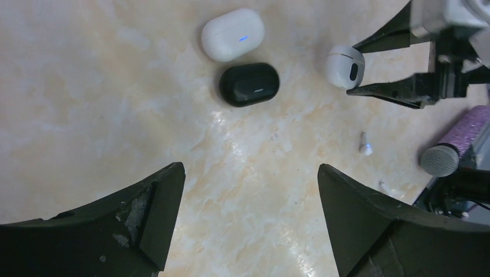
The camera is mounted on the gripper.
* **the purple glitter microphone approach depth from the gripper tips (millimeters):** 161
* **the white case at (x=233, y=33) range from camera (millimeters):** 228
* **axial distance tip to the black charging case at (x=249, y=81) (millimeters):** 114
* **the white case at (x=233, y=33) side-to-side offset from the gripper axis (millimeters):** 14 left
* **L/R of the purple glitter microphone w.r.t. gripper:** right
